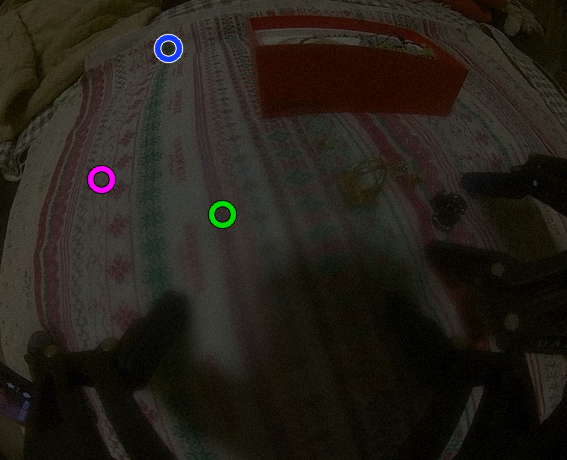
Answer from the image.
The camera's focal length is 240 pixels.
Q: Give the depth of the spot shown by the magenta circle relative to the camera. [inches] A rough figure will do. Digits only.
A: 6
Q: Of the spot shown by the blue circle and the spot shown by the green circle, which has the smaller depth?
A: spot shown by the green circle
